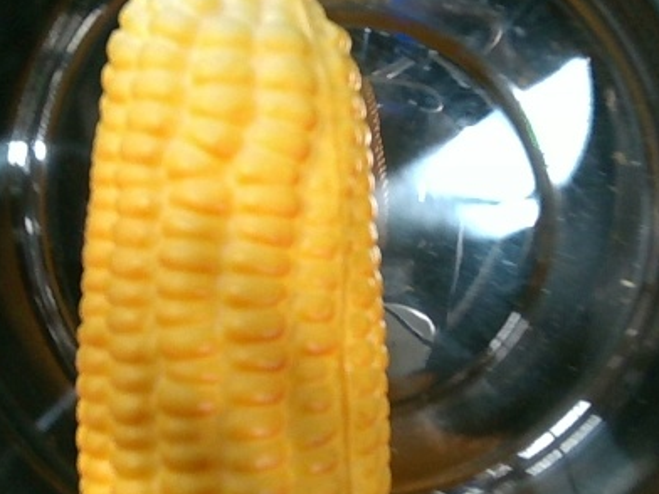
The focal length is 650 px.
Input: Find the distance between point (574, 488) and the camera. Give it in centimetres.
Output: Looks like 21.7 cm.
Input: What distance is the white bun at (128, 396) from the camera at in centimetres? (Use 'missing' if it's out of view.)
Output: missing
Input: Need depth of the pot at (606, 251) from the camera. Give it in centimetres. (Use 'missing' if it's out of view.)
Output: The depth is 22.1 cm.
